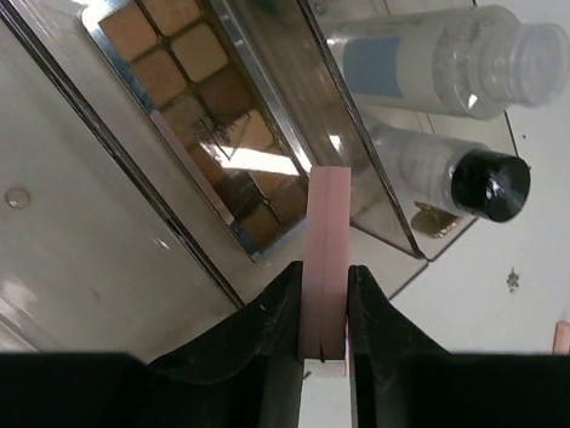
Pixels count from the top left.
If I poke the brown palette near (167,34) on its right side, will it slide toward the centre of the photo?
no
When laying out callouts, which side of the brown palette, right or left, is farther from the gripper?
left
